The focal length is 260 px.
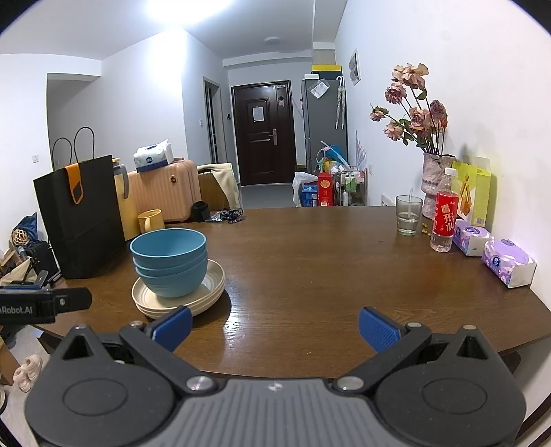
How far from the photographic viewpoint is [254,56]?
3929 mm

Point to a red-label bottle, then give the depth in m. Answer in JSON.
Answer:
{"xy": [444, 220], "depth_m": 0.561}

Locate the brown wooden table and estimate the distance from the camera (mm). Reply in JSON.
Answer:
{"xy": [327, 268], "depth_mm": 585}

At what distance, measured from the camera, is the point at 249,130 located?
4909mm

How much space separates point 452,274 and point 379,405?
59.8 cm

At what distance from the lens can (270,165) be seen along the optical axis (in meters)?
5.191

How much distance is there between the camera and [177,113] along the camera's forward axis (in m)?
2.716

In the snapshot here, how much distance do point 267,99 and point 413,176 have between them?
4.400 m

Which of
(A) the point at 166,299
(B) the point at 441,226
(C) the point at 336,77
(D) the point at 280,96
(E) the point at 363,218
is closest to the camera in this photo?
(A) the point at 166,299

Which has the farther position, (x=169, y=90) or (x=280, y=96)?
(x=280, y=96)

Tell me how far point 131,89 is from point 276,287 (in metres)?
3.583

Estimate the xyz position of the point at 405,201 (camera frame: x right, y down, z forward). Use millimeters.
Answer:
(378, -134, 680)

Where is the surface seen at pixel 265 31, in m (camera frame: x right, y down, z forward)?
(-0.173, -3.363, 2.939)

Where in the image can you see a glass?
(408, 214)

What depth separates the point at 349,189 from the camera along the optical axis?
7.400 ft

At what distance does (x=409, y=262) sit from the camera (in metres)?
0.571

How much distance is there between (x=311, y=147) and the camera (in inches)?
128.80

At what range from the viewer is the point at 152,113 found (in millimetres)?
2712

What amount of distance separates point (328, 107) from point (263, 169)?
2.467 metres

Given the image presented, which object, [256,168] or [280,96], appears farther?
[256,168]
